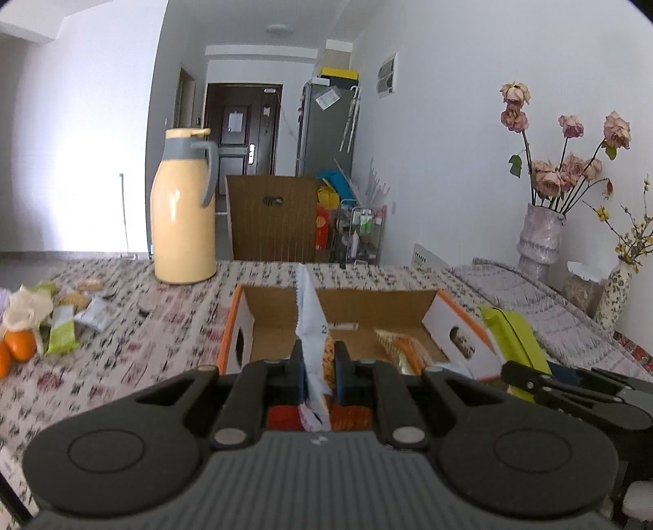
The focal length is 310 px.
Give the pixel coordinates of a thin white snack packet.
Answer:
[311, 322]

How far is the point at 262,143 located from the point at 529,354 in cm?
480.9

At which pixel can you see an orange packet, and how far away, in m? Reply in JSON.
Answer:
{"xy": [401, 346], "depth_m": 0.401}

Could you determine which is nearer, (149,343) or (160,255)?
(149,343)

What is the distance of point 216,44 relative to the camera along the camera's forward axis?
131.33 inches

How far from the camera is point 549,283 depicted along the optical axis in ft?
2.359

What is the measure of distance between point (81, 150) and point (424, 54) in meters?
2.916

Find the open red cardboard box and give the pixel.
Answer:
(245, 326)

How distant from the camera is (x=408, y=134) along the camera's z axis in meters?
1.763

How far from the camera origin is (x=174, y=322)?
441 millimetres

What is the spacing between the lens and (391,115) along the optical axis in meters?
2.012

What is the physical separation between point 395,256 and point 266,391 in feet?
6.449

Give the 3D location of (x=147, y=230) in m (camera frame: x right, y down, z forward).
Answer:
(-1.632, -0.398, 2.512)

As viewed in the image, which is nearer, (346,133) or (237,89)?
(346,133)

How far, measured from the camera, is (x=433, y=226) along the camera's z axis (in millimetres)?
1513

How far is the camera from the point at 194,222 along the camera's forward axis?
0.544 meters

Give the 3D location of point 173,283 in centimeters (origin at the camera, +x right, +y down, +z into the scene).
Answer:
(-29.6, 2.2, 56.2)

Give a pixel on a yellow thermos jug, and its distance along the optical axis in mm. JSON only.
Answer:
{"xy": [184, 212], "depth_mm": 526}

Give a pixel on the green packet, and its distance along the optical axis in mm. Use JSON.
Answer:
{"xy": [512, 338], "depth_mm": 211}

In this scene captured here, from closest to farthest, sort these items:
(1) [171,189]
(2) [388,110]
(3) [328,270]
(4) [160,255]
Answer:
(1) [171,189] < (4) [160,255] < (3) [328,270] < (2) [388,110]

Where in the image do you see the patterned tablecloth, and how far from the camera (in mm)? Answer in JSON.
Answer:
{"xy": [122, 351], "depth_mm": 350}

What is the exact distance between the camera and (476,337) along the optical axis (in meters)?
0.369

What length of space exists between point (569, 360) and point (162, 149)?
11.064ft
